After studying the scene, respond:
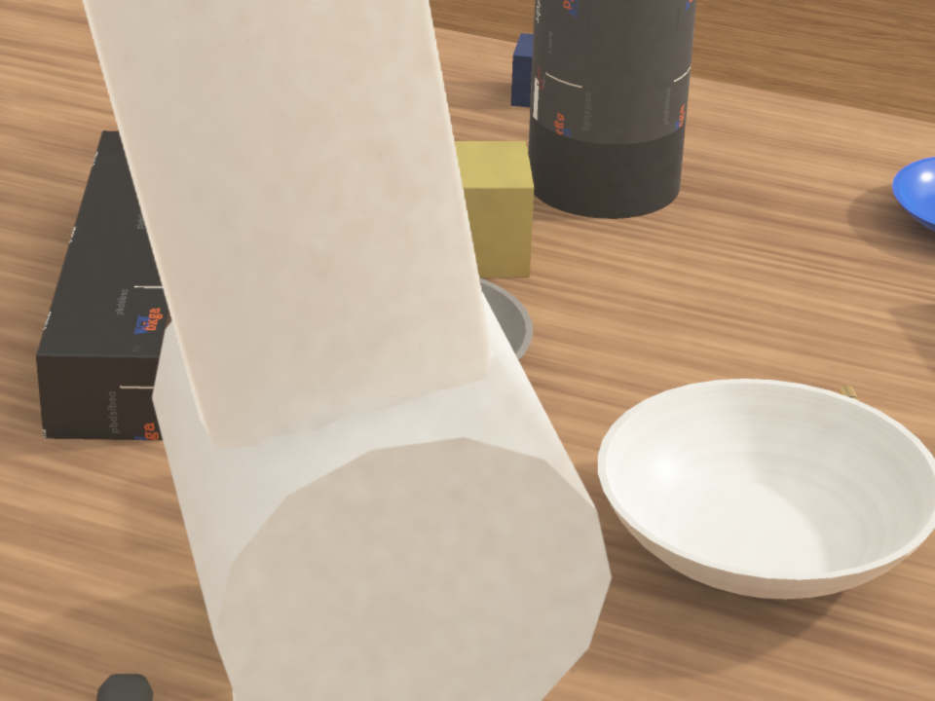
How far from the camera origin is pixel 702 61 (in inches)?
130.16

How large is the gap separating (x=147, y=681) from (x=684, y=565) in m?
0.193

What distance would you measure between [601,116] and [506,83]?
164 millimetres

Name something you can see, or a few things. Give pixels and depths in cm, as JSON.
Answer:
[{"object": "box", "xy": [104, 315], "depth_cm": 89.2}]

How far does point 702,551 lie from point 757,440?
0.067 metres

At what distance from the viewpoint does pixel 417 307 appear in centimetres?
53.1

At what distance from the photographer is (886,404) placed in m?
0.926

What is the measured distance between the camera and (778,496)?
861 millimetres

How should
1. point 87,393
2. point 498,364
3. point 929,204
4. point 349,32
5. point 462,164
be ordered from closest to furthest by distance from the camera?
point 349,32, point 498,364, point 87,393, point 462,164, point 929,204

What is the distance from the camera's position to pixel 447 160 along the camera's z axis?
53.1 cm

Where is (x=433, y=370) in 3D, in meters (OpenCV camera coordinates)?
(-0.008, 0.005, 0.542)

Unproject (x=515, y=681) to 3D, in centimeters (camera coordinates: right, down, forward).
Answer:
(1.3, 8.6, 57.5)

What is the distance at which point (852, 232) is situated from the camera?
1.054 m

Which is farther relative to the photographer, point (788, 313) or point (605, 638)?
point (788, 313)

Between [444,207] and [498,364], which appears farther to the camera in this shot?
[498,364]

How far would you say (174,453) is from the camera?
598 millimetres

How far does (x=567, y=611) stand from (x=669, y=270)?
1.536 feet

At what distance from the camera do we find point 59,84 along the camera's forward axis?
3.838 ft
